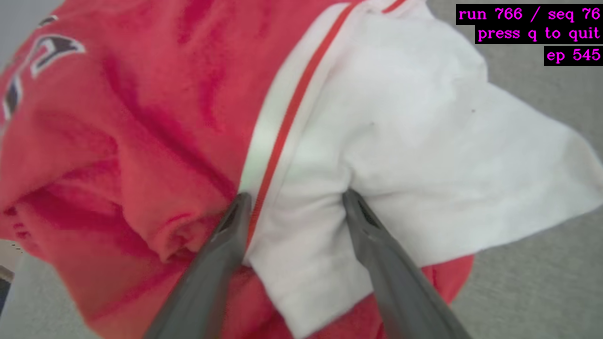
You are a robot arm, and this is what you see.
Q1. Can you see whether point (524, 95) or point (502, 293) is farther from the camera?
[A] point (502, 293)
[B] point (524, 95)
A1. B

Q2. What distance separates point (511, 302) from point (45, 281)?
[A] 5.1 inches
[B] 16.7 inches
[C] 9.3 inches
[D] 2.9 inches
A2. C

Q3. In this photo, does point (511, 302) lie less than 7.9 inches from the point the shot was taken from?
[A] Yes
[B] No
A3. A

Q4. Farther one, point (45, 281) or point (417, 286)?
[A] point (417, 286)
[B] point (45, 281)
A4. B

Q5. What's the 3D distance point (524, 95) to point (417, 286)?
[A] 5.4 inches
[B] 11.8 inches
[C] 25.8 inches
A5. A

